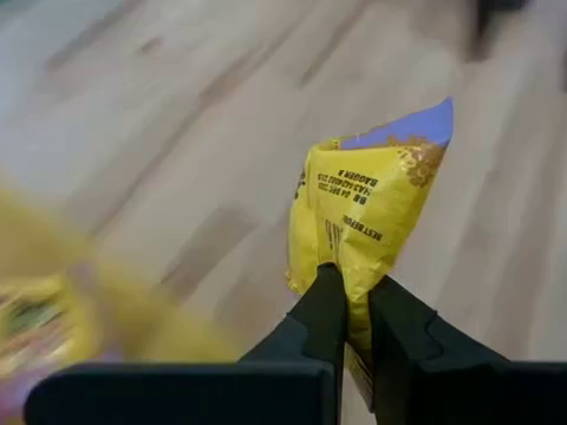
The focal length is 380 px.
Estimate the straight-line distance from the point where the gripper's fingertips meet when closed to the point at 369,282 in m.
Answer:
0.020

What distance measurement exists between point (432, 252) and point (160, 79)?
260 mm

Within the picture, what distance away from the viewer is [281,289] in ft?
0.883

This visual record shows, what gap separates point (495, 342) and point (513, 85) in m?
0.265

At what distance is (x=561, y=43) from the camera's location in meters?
0.415

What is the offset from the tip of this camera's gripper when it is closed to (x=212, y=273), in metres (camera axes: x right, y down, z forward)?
(-0.068, 0.022, 0.160)

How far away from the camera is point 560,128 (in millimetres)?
366

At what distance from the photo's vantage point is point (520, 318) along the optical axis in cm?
28.4

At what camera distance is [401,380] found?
0.205 ft

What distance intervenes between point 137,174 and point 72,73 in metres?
0.102

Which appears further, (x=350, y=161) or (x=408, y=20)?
(x=408, y=20)

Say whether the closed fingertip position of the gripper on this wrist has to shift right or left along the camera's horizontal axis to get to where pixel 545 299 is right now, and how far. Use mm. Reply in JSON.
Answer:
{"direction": "right", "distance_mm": 194}

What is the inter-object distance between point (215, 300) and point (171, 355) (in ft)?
0.140

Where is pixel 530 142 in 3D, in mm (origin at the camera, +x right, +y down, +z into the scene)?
(241, -69, 353)

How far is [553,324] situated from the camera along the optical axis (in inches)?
11.24

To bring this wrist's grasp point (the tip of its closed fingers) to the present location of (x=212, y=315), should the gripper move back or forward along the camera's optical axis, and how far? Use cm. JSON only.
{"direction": "forward", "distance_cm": 14.9}

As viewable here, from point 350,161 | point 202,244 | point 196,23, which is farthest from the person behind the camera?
point 196,23

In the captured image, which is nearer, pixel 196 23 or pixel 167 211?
pixel 167 211

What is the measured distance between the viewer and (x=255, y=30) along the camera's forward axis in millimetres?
354

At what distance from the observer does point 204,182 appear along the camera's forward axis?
0.292 meters

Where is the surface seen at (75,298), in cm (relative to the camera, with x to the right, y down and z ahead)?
(-12.4, 5.1, 23.8)

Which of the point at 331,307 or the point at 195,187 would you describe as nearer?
the point at 331,307

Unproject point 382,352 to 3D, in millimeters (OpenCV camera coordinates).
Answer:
(19, 27, 73)

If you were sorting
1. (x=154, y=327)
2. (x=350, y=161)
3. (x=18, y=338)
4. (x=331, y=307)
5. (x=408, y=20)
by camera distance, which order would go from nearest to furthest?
(x=331, y=307), (x=350, y=161), (x=18, y=338), (x=154, y=327), (x=408, y=20)

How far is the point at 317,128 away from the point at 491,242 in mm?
176

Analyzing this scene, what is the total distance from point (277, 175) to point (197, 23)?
16.3 cm

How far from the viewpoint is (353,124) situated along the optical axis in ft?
1.084
